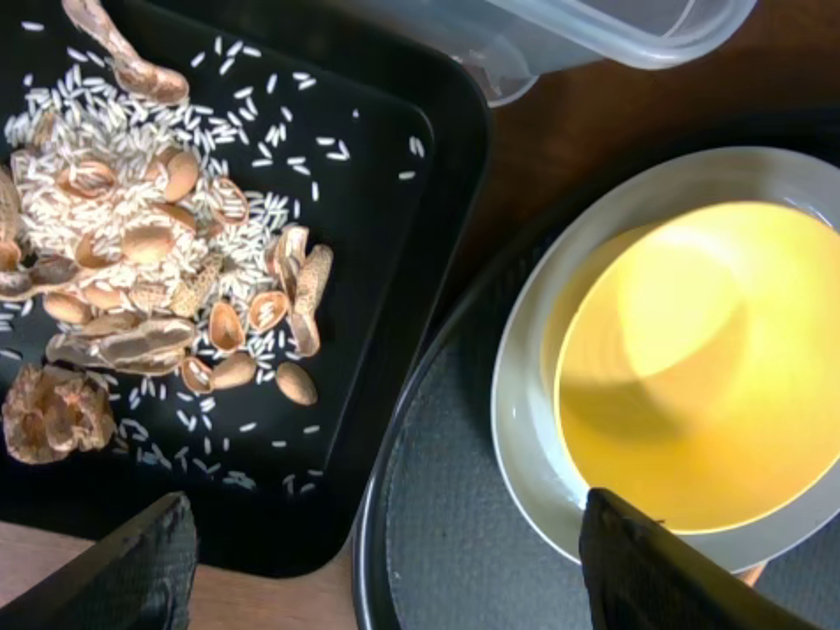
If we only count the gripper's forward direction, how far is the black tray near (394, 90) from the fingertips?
Approx. 149 mm.

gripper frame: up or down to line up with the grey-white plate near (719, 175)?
Up.

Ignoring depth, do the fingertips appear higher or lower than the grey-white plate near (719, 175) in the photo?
Lower.

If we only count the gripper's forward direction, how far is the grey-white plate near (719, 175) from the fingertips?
Approx. 147 mm.

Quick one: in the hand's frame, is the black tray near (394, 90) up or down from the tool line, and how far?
Up 55 mm.

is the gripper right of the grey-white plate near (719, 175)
No.

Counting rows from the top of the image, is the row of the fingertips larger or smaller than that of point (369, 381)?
Larger.

